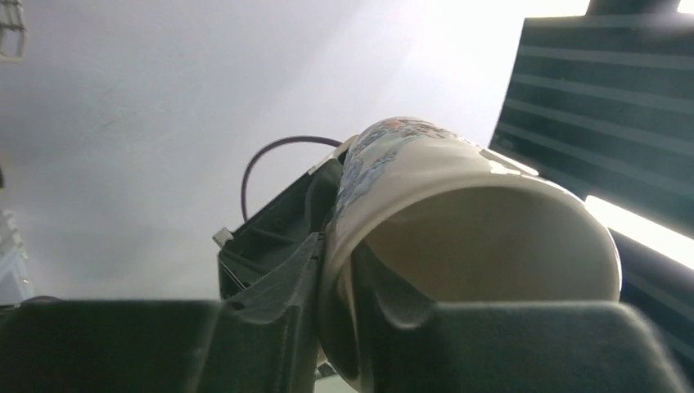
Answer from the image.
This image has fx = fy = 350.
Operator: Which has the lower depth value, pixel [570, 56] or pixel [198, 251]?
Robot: pixel [198, 251]
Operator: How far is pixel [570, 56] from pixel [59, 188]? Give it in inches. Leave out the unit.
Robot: 95.7
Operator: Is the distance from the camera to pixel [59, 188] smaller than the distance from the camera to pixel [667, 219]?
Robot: yes
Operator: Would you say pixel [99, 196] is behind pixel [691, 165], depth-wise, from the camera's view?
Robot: no
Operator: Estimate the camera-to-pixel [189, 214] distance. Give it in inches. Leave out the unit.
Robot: 27.0
